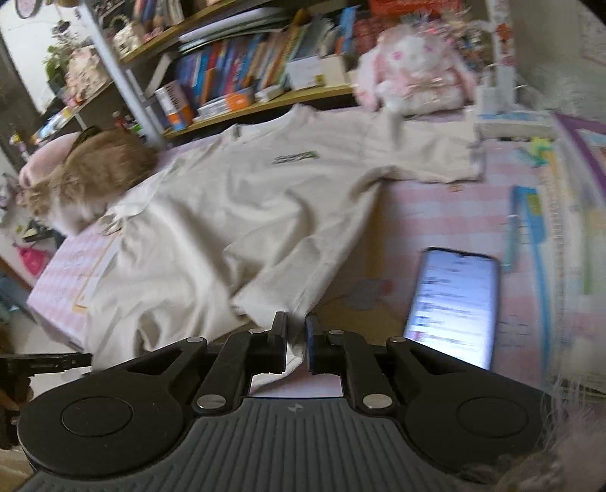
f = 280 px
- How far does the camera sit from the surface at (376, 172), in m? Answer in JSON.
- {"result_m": 0.361}
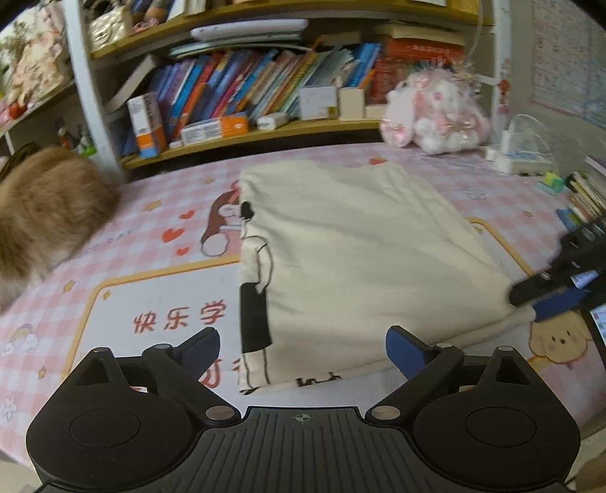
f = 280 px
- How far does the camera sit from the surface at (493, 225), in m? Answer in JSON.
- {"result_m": 0.307}
